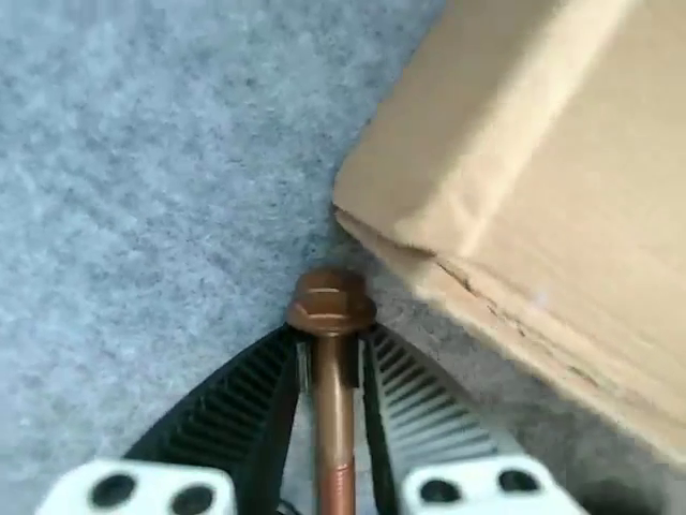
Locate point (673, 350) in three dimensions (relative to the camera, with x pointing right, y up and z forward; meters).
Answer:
(0.088, -0.025, 0.128)

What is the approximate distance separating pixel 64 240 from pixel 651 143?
13.5cm

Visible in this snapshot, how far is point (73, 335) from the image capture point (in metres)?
0.109

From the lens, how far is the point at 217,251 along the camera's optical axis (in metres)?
0.110

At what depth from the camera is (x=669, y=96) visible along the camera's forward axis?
113 millimetres

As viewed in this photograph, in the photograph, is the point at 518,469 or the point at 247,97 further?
the point at 247,97

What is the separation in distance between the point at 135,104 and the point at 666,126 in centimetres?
12.0

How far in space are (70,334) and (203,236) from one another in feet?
0.121

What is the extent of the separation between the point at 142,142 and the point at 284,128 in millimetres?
30

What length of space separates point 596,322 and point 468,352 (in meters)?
0.033

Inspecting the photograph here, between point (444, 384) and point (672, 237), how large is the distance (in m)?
0.073

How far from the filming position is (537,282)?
0.119 metres

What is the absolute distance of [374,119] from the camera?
105 millimetres

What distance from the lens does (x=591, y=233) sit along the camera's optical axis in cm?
11.8

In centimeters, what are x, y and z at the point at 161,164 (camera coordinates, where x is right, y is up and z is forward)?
(-3.9, 2.0, 10.3)

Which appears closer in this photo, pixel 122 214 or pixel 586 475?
pixel 122 214

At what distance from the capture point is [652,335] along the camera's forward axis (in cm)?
12.6

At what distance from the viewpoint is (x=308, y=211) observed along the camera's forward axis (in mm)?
110

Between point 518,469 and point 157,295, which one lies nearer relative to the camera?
point 518,469

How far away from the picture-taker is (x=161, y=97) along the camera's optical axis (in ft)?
0.329

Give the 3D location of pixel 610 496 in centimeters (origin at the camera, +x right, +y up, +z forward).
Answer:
(7.8, -7.0, 14.1)

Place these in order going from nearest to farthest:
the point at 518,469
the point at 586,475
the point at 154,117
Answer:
1. the point at 518,469
2. the point at 154,117
3. the point at 586,475

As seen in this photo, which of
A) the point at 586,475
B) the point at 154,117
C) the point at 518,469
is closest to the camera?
the point at 518,469
